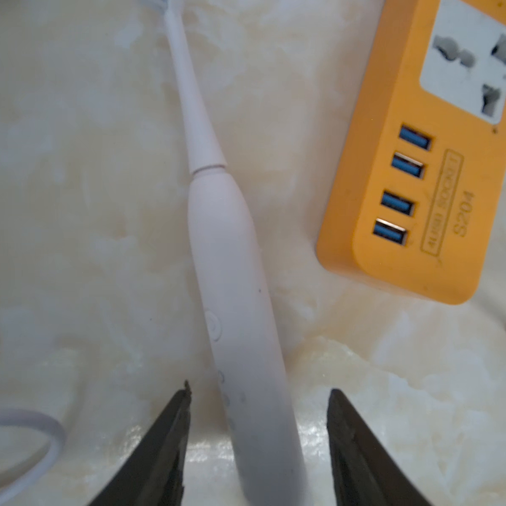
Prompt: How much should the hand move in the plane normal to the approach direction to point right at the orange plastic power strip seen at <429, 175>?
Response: 0.054m to the right and 0.066m up.

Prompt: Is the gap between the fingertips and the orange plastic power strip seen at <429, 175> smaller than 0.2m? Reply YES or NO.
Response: YES.

